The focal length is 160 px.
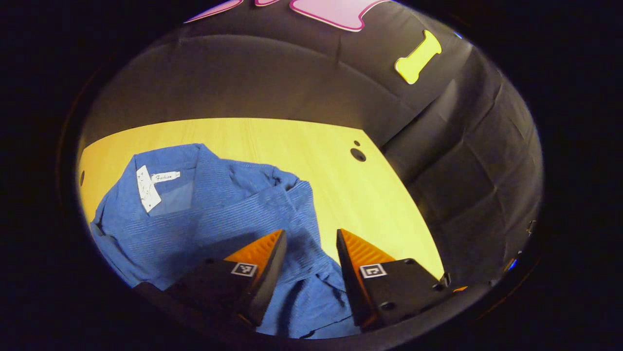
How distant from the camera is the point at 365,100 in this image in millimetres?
355

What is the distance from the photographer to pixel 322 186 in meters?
0.273

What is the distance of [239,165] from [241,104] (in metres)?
0.166

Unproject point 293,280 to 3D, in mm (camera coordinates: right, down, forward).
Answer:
(-19, 131, 144)

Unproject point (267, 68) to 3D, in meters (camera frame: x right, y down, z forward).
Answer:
(-0.080, -0.238, 0.213)

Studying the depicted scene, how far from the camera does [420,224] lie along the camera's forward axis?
323 mm

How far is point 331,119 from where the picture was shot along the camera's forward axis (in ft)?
1.300

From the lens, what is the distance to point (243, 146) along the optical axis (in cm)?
25.3

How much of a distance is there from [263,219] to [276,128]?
235 millimetres

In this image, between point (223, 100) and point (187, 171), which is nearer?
point (187, 171)

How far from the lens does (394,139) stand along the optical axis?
0.625m

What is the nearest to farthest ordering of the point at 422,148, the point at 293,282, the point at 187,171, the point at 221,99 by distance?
the point at 293,282 → the point at 187,171 → the point at 221,99 → the point at 422,148

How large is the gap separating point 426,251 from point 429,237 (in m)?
0.061

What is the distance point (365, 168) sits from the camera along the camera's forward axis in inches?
14.68

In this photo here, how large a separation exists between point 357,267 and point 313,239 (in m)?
0.120

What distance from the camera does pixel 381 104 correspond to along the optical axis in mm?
380

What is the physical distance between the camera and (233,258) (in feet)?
0.272

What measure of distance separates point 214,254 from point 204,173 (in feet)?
0.424

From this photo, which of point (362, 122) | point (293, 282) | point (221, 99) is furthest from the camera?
point (362, 122)

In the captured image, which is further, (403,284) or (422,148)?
(422,148)

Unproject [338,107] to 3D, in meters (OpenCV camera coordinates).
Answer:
(0.073, -0.210, 0.358)

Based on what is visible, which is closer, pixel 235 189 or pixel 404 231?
pixel 235 189

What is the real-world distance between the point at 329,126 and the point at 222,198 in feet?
1.201
